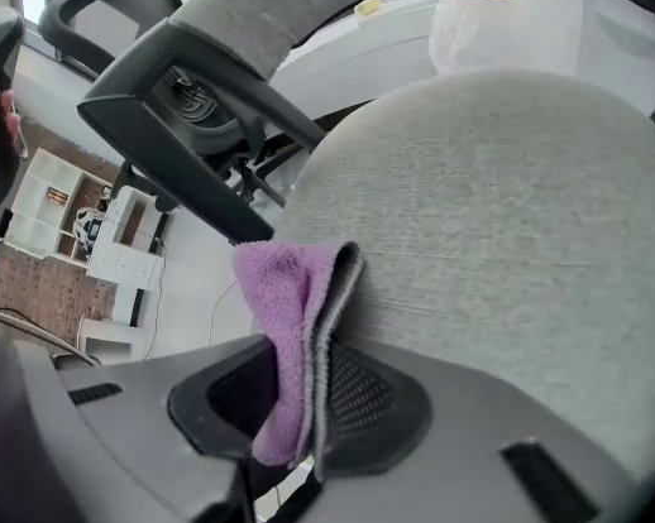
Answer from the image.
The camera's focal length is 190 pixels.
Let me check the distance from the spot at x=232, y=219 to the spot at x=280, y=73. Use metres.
0.887 metres.
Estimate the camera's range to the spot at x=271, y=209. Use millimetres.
967 millimetres.
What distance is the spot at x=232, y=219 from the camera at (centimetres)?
14.9 centimetres.
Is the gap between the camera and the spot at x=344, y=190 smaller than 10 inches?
Yes.
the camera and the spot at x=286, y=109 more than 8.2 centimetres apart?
Yes.
